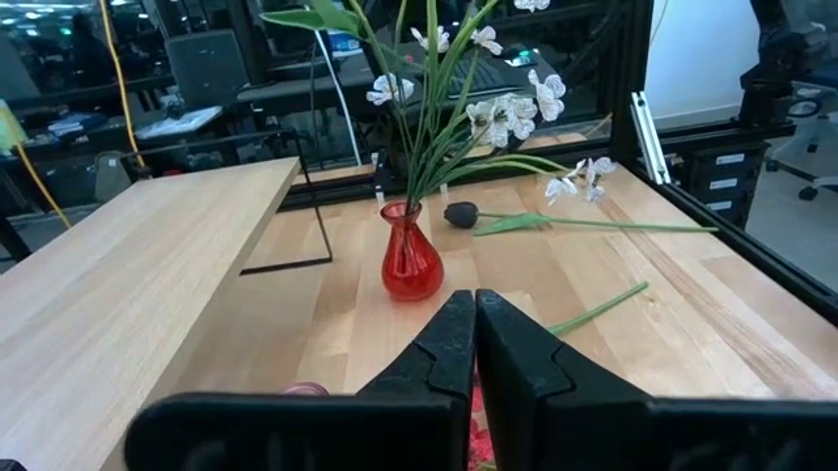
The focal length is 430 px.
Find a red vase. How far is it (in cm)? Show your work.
Position in the image: (411, 267)
Edge pixels: (412, 212), (412, 300)
Size in pixels = 300 - 212 = 88 px
Actual size ~ 9.6 cm
Depth = focal length * actual size / size in pixels = 430 * 9.6 / 88 = 46.9 cm
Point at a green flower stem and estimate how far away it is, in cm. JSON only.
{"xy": [642, 287], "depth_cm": 43.5}
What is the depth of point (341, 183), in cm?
76.6
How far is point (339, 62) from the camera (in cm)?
104.1
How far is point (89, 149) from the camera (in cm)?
185.8
